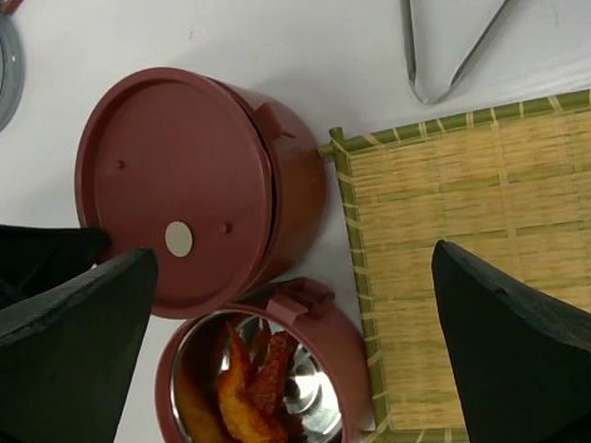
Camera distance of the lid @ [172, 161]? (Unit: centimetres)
~30.5cm
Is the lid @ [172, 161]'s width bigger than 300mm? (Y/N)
N
